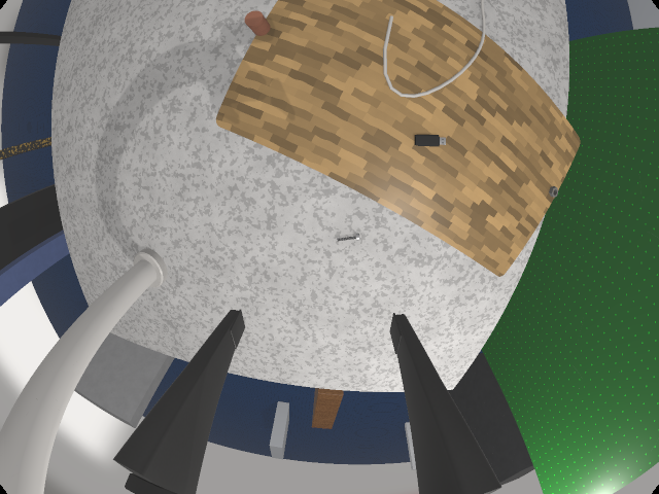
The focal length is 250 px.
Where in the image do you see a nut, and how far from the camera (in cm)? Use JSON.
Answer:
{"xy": [555, 191], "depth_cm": 35.9}

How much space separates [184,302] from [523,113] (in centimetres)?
79.6

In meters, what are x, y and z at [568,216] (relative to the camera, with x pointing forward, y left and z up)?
(0.469, -0.658, 0.083)

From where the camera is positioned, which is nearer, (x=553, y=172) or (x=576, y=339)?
(x=553, y=172)

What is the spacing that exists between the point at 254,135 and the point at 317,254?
0.750 feet

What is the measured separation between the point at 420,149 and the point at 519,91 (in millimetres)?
236

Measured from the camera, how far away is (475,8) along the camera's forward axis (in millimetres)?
239

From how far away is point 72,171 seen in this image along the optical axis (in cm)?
37.3

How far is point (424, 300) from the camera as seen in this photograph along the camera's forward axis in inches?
18.90

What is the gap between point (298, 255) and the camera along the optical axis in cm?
44.6

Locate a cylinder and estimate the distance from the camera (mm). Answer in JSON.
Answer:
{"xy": [257, 23], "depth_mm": 244}

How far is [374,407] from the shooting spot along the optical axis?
213.7 centimetres

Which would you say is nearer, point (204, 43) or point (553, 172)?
point (204, 43)

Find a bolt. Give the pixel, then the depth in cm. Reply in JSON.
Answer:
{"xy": [349, 238], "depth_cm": 42.1}

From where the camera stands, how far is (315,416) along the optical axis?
1407 mm

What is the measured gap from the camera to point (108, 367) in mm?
1111

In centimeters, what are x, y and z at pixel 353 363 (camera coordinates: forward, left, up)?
(56.7, -5.9, -28.4)

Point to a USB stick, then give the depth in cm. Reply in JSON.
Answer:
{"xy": [428, 140], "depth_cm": 34.3}

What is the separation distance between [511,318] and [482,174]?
592mm

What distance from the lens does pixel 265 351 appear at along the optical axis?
1.839ft
